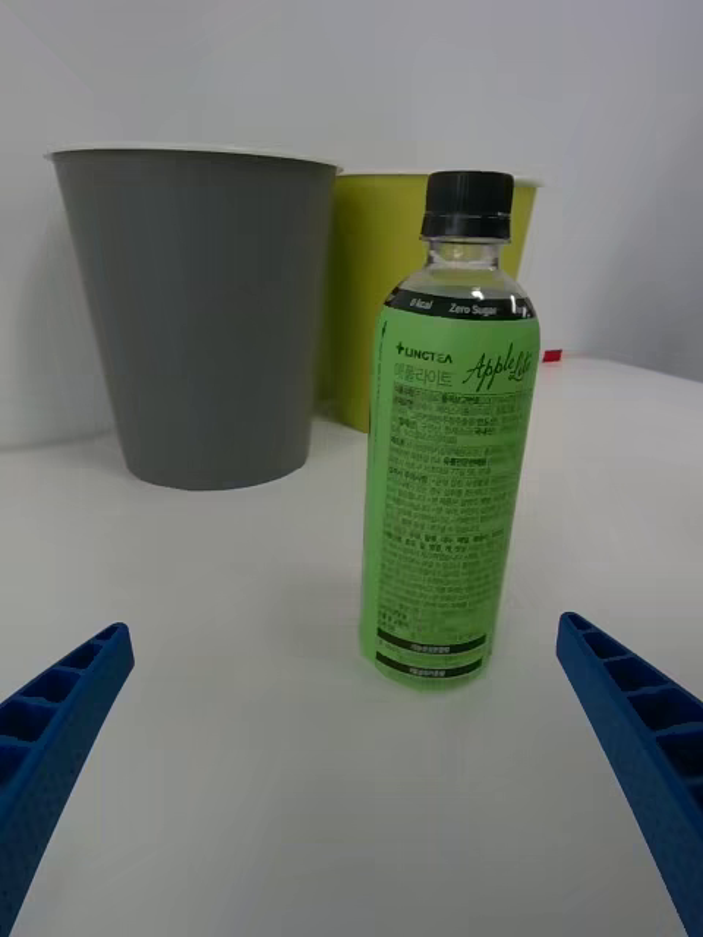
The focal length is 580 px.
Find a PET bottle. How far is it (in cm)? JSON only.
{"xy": [448, 439], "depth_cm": 20.2}
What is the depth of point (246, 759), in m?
0.211
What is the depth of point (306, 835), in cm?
18.3
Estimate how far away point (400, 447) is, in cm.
21.1
